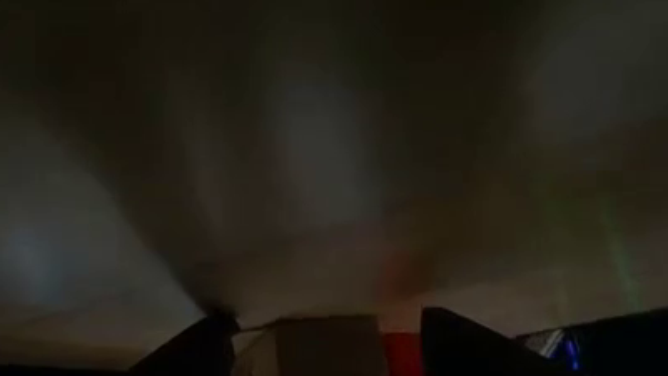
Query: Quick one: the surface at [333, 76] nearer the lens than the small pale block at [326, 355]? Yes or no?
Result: yes
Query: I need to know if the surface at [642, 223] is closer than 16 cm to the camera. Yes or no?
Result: yes
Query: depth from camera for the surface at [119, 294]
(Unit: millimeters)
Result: Estimated at 80 mm.
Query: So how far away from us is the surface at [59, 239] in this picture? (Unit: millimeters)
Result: The depth is 58 mm.
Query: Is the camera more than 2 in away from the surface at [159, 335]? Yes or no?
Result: yes
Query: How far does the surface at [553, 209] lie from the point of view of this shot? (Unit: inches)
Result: Estimated at 2.8 in.
